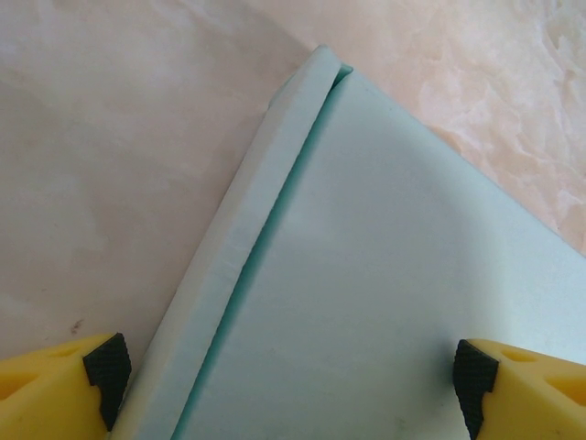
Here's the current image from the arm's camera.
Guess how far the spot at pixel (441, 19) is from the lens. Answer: Approximately 0.148 m
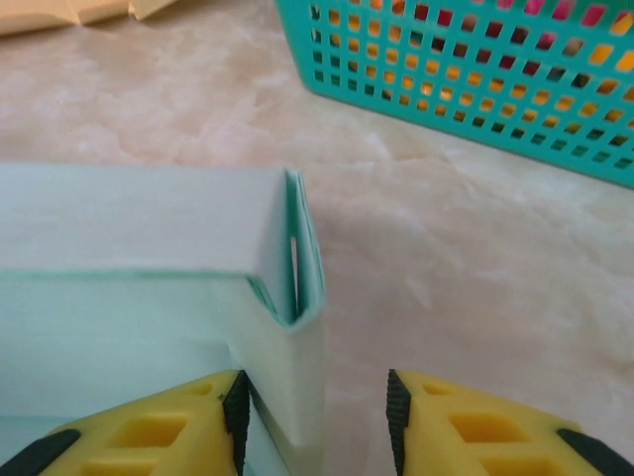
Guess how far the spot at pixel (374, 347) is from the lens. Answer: Approximately 0.160 m
